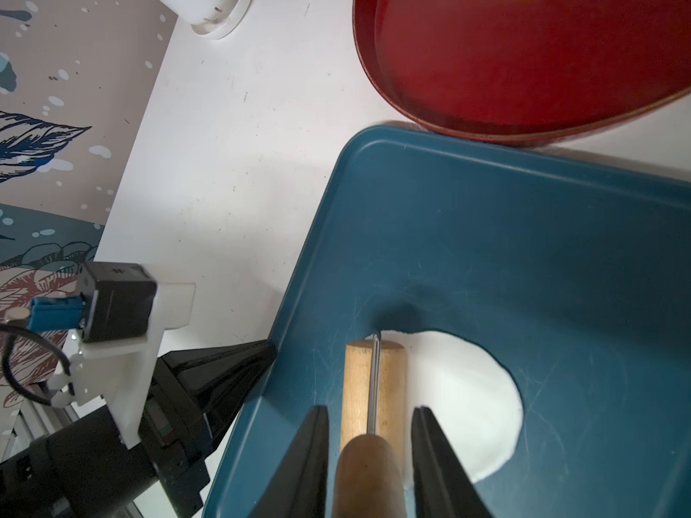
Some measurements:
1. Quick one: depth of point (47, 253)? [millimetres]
The camera is 505mm from point (47, 253).
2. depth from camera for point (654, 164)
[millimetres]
Close to 154mm.
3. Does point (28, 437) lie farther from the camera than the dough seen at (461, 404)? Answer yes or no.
Yes
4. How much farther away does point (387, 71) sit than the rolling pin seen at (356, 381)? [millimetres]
The gap is 86mm.
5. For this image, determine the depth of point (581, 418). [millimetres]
152mm from the camera.
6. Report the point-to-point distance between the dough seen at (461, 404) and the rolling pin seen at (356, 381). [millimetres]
Straight line: 72mm.
